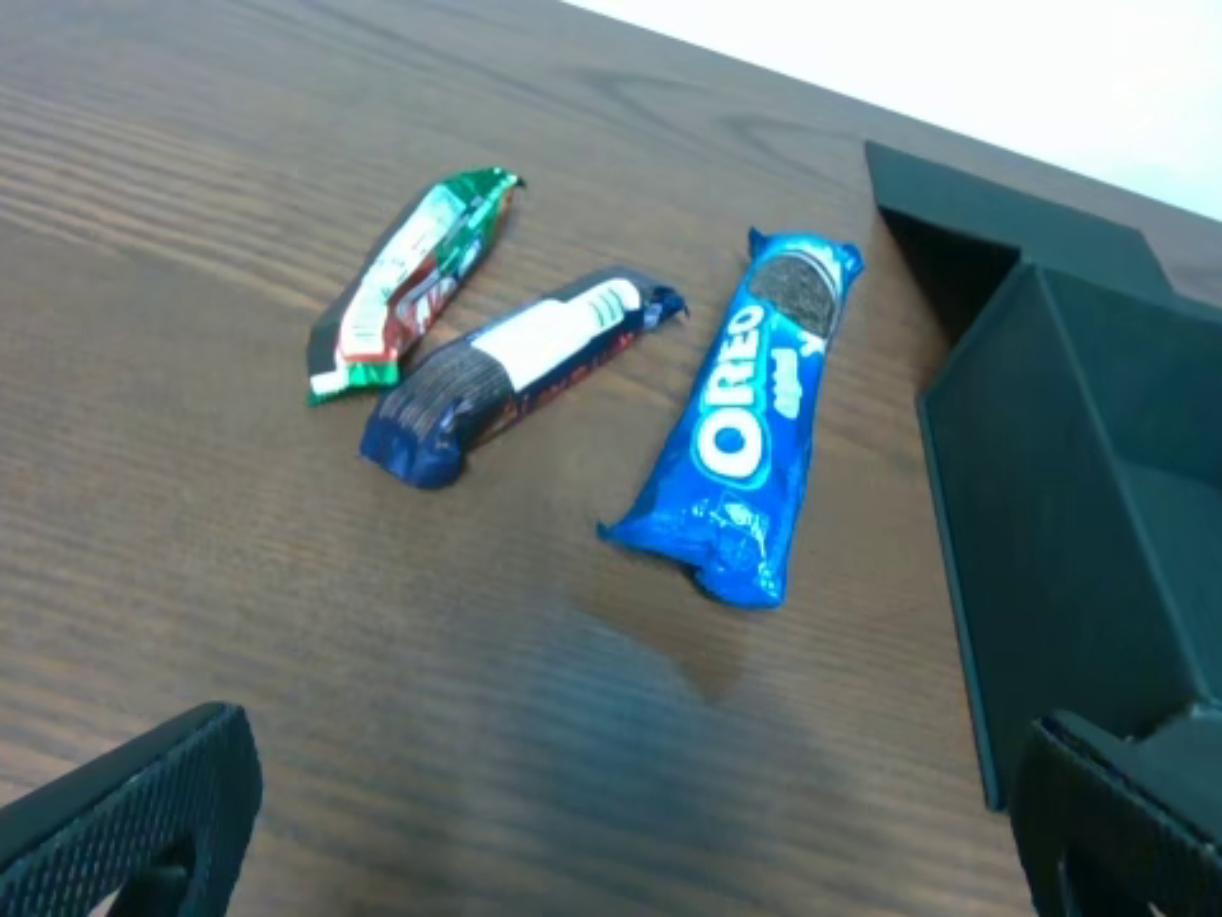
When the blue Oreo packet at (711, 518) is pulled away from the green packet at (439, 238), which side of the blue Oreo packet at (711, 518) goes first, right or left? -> right
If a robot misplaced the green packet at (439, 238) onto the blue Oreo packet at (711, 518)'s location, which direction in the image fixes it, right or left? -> left
